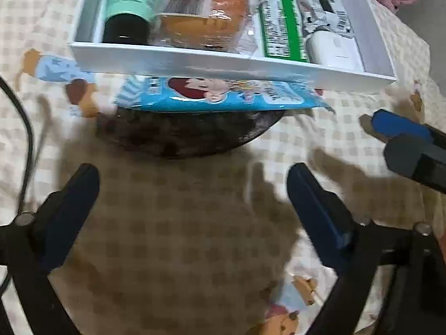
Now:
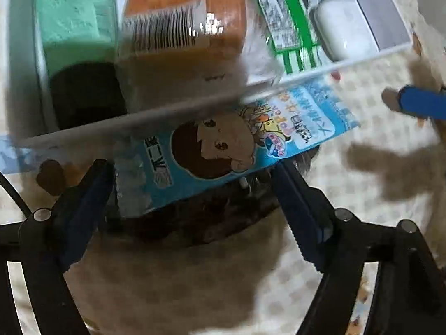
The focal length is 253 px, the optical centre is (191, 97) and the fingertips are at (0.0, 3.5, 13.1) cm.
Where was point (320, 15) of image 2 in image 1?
[312, 40]
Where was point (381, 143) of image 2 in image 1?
[351, 155]
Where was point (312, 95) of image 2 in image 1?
[290, 85]
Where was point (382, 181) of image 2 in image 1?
[347, 189]
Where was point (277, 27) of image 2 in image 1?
[274, 40]
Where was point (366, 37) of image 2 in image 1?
[352, 64]
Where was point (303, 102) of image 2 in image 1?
[280, 85]
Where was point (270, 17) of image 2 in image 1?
[269, 32]
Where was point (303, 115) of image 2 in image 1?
[276, 89]
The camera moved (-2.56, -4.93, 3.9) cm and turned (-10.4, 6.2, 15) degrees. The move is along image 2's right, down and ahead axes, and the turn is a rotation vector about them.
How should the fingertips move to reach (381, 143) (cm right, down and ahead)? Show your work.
Same point in image 1: (351, 155)
Lens distortion: too large to triangulate
Depth by eye ≈ 14.0 cm
Right of the camera ≈ 13.4 cm
Down from the camera ≈ 3.2 cm
From the fingertips = (right, down, depth) - fingertips = (13.4, 3.2, 14.0) - (0.0, 3.5, 13.1) = (13.4, -0.3, 0.9) cm
Between the fingers? no
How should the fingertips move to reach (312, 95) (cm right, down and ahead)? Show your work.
Same point in image 1: (290, 85)
Lens distortion: large, but it has little effect on this depth
Without the rotation = (290, 85) rotated by (10.4, -6.2, -15) degrees = (250, 18)
Shift in y = 18 - 95 = -77 px
Pixels from centre = 18 - 97 = -79 px
Depth = (focal length · move down - pixels from centre · move ahead) / shift = (253 · (-4.93) - (-79) · 3.9) / (-77) = (-1247.29 - (-308.1)) / (-77) = -939.19 / (-77) = 12.2 cm
Right of the camera ≈ 6.3 cm
Down from the camera ≈ -0.1 cm
From the fingertips = (right, down, depth) - fingertips = (6.3, -0.1, 12.2) - (0.0, 3.5, 13.1) = (6.3, -3.6, -0.9) cm
Between the fingers? no
